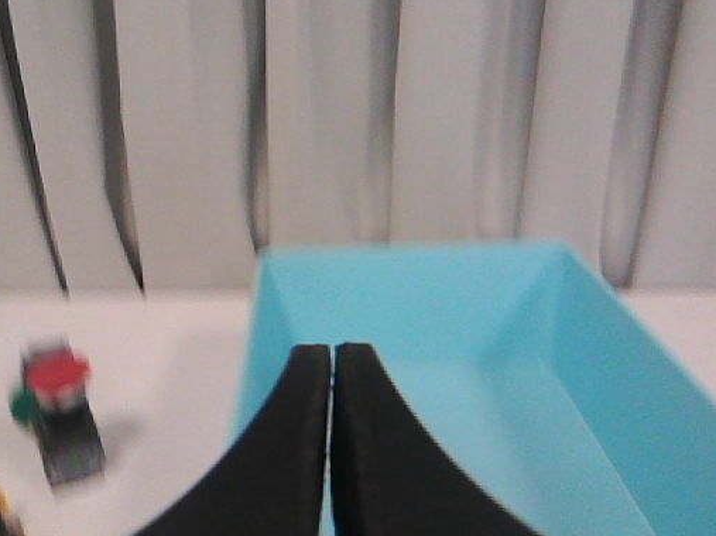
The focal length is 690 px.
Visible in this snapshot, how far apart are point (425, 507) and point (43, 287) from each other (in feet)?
2.311

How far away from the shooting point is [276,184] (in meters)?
0.640

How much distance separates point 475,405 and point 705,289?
31.3cm

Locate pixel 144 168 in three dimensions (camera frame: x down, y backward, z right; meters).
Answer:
(-0.091, -0.626, -0.195)

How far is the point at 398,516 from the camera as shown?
6.6cm

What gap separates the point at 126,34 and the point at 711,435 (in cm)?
50.8

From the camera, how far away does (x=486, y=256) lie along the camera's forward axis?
1.756 feet

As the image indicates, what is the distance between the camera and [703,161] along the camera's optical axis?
0.627m

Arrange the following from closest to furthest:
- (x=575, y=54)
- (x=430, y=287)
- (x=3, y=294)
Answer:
(x=430, y=287), (x=575, y=54), (x=3, y=294)

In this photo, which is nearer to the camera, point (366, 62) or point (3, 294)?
point (366, 62)

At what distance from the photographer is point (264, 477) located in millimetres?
71

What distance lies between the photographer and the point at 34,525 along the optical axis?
42.2 centimetres

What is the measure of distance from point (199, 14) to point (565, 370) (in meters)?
0.405

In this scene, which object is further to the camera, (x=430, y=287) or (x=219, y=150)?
(x=219, y=150)

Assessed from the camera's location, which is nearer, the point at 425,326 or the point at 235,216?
the point at 425,326

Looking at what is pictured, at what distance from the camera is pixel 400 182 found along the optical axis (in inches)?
25.31

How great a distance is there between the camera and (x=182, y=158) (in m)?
0.622

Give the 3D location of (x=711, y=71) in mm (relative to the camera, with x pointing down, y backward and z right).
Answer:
(-165, -587, 294)

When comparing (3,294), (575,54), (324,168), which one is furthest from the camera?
(3,294)

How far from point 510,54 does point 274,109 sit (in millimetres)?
214

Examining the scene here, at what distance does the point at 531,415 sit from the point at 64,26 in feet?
1.586

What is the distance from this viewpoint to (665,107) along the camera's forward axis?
0.617 m

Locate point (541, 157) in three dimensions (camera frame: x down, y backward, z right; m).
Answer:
(-0.101, -0.635, 0.167)
